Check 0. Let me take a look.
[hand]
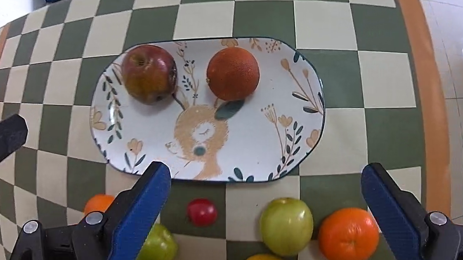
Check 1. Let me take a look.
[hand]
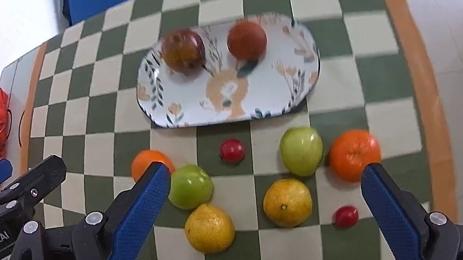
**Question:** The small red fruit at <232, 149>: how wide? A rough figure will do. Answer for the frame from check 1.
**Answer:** Just about 3 centimetres.

